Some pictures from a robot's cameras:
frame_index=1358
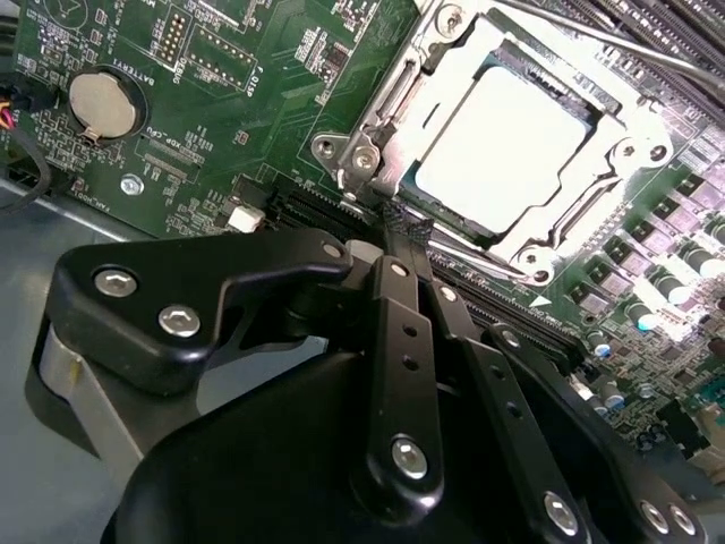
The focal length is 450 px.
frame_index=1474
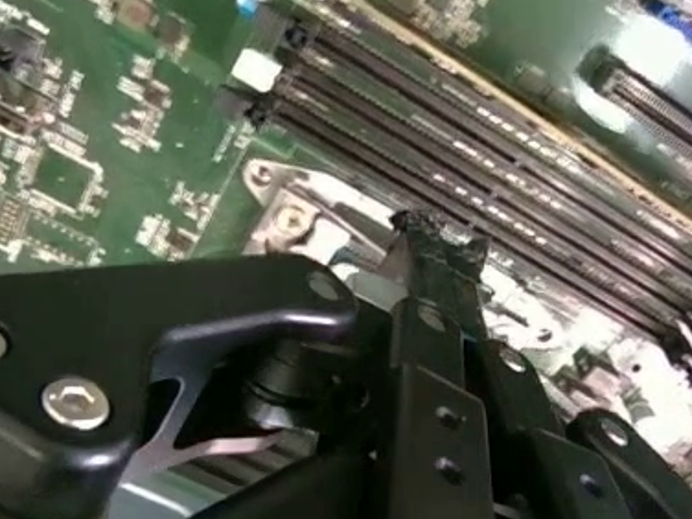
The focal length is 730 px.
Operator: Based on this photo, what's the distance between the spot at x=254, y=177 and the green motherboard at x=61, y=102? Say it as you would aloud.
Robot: Fifty-two millimetres
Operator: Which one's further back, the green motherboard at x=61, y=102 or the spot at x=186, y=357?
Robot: The green motherboard at x=61, y=102
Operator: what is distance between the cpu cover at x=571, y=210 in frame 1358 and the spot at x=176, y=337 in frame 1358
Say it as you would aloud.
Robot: One hundred thirty-four millimetres
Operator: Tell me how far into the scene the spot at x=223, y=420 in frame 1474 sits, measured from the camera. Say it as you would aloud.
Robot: One hundred five millimetres
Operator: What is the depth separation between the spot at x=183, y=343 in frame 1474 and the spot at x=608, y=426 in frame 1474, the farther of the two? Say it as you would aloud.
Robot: Twenty-five millimetres
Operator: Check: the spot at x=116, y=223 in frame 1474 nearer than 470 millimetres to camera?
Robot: Yes
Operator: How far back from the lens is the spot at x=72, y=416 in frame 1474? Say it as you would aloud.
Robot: Seventy millimetres
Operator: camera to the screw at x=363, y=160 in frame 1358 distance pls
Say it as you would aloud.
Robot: One hundred forty-five millimetres
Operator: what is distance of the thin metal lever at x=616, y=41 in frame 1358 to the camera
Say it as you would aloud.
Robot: One hundred twenty-nine millimetres
